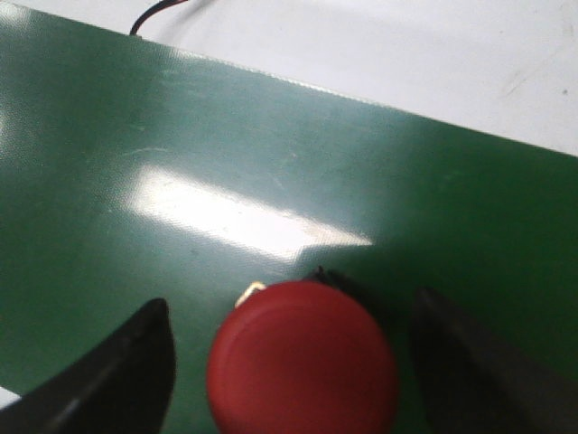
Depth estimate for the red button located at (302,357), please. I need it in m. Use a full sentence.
Measured from the camera, the red button located at (302,357) is 0.089 m away.

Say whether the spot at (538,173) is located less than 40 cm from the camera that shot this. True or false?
True.

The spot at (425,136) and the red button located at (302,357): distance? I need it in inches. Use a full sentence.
The straight-line distance between the spot at (425,136) and the red button located at (302,357) is 4.1 in.

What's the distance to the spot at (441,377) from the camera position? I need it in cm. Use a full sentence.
The camera is separated from the spot at (441,377) by 10.5 cm.

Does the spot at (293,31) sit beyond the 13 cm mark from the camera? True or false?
True.

